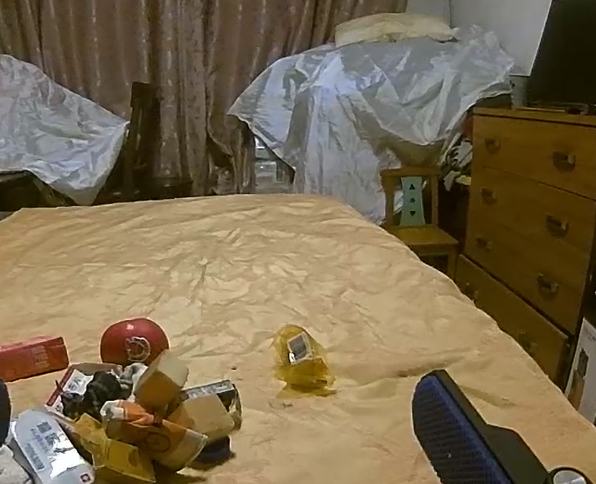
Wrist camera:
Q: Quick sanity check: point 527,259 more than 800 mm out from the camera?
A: yes
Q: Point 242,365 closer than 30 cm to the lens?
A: no
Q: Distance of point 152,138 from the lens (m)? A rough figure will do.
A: about 2.52 m
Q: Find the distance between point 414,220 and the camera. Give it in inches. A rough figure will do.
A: about 87 in
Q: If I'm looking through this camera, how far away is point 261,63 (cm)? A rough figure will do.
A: about 263 cm
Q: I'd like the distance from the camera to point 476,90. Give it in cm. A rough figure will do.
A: about 205 cm
